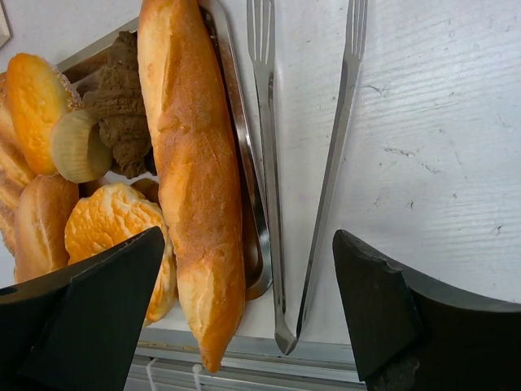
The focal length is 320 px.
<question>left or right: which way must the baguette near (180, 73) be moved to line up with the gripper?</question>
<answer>Right.</answer>
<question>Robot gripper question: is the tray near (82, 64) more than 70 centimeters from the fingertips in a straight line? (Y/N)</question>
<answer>N.</answer>
